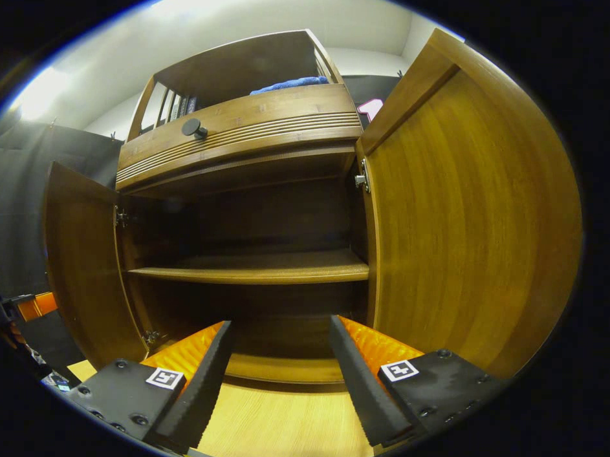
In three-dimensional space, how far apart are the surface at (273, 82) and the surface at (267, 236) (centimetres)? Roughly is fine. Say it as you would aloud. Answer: Sixty-seven centimetres.
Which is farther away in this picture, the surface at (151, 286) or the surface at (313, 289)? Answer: The surface at (313, 289).
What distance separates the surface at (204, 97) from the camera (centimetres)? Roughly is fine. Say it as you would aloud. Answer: Fifty-eight centimetres.
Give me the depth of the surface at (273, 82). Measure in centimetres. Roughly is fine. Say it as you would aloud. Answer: Fifty-nine centimetres.
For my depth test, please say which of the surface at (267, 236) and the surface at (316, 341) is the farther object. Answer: The surface at (267, 236).
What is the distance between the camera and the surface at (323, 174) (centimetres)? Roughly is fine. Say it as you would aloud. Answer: Fifty-three centimetres.
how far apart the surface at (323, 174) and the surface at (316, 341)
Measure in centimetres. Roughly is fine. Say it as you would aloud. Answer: Fifty-four centimetres.
